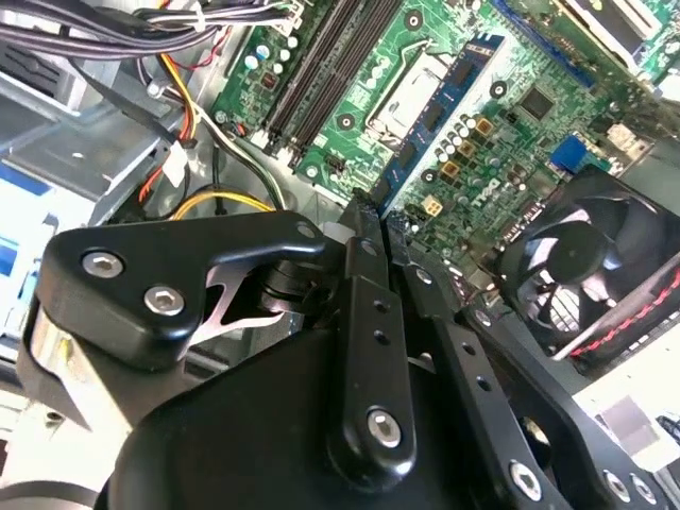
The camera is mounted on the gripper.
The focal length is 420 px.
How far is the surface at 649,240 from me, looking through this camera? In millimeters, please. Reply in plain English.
From where the picture was taken, the surface at 649,240 is about 208mm away.
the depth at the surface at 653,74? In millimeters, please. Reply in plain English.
The depth of the surface at 653,74 is 284mm.
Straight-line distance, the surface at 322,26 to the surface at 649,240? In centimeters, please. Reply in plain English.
Measured point to point, the surface at 322,26 and the surface at 649,240 are 21.5cm apart.
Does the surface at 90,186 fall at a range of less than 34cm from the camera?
Yep.
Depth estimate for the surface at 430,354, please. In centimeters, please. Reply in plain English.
In this image, the depth of the surface at 430,354 is roughly 9.4cm.
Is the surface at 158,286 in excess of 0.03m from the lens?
Yep.
